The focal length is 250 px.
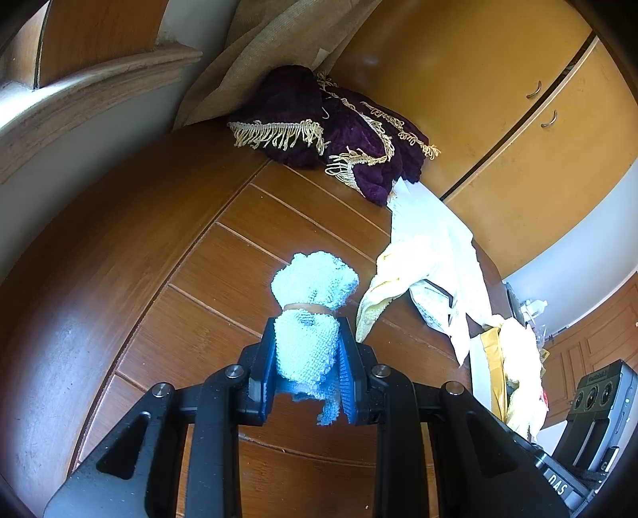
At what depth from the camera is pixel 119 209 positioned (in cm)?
13.6

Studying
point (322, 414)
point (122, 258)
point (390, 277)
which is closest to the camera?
point (322, 414)

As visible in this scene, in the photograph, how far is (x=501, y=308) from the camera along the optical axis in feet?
1.425

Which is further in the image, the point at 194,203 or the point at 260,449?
the point at 194,203

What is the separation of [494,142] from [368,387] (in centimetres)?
60.4

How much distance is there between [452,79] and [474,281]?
416mm

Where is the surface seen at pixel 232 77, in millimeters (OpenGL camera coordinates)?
(-73, 180, -184)

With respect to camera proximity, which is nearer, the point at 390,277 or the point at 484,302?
the point at 390,277

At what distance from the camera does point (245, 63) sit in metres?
0.174

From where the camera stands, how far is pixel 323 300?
108mm

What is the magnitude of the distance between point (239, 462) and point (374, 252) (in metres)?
0.227

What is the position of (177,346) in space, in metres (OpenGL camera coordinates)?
(-0.071, -0.047, -0.117)

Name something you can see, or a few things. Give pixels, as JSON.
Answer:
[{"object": "tan rubber band", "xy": [311, 311]}]

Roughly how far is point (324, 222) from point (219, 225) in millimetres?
105

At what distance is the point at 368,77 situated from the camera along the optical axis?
0.384 metres

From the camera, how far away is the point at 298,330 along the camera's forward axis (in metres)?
0.095

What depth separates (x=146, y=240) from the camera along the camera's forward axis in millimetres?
138

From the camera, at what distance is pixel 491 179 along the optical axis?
0.443 metres
